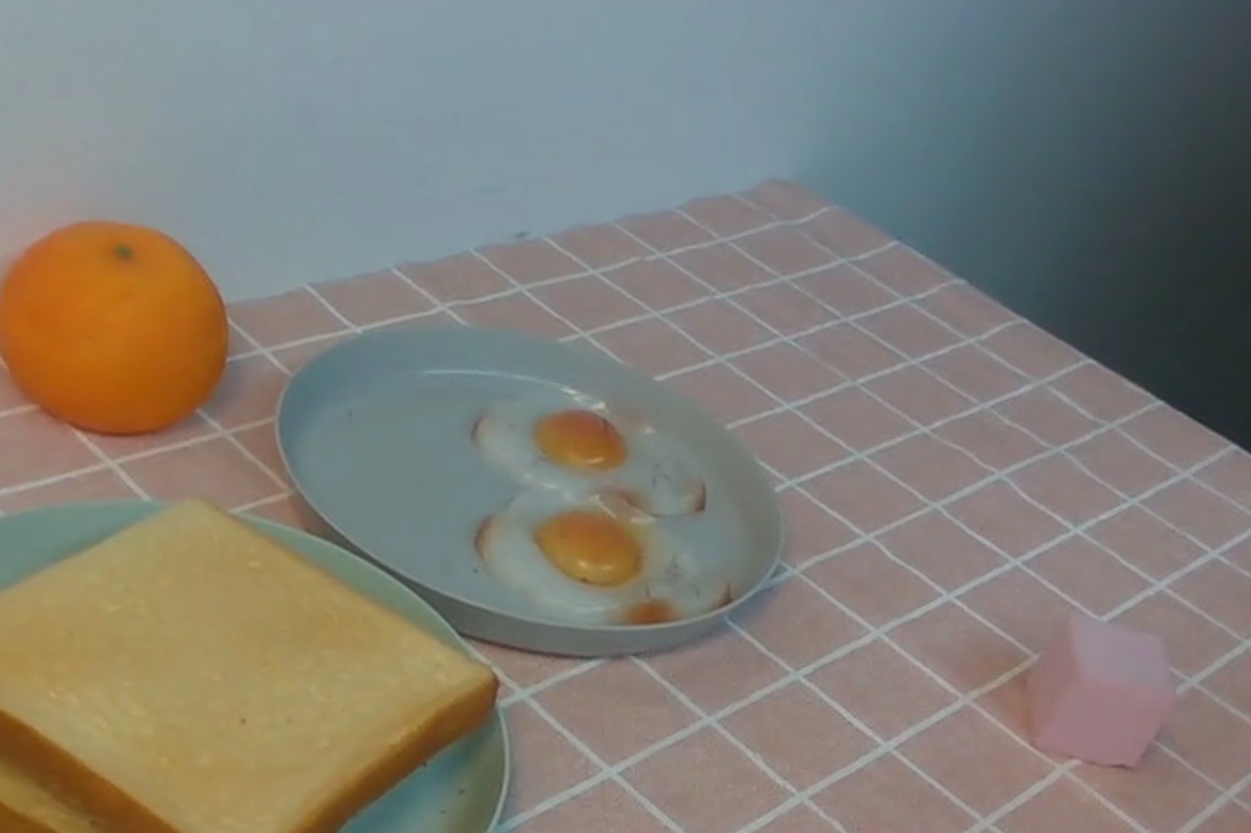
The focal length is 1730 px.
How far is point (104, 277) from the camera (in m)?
0.63
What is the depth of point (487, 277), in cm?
83.8
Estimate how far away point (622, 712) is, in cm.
64.0
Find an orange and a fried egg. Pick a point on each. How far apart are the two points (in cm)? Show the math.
Orange: pixel (112, 316), depth ≈ 62.9 cm
Fried egg: pixel (574, 451), depth ≈ 73.6 cm
Difference in the image plane ≈ 17.8 cm
Depth difference = 73.6 − 62.9 = 10.7 cm
Total distance = √(difference in the image plane² + depth difference²) = √(17.8² + 10.7²) = 20.8 cm
